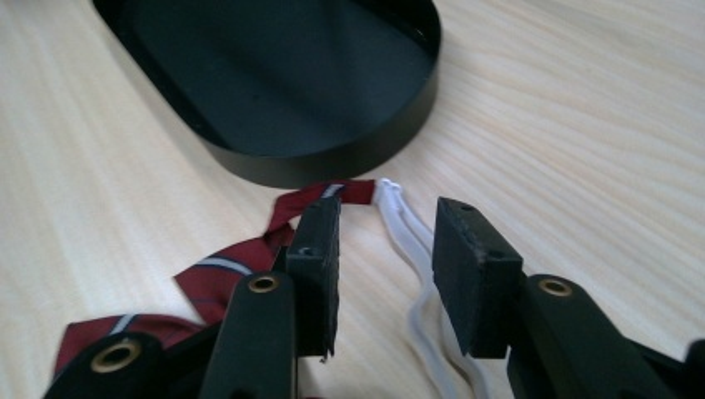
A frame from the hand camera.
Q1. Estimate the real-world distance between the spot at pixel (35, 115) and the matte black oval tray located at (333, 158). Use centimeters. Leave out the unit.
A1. 23.2

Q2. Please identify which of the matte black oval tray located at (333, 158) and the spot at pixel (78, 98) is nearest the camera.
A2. matte black oval tray located at (333, 158)

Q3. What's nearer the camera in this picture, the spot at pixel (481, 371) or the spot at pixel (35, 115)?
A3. spot at pixel (481, 371)

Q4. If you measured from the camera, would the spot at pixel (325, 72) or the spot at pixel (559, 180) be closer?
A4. spot at pixel (559, 180)

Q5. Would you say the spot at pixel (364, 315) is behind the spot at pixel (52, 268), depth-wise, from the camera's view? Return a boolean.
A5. False

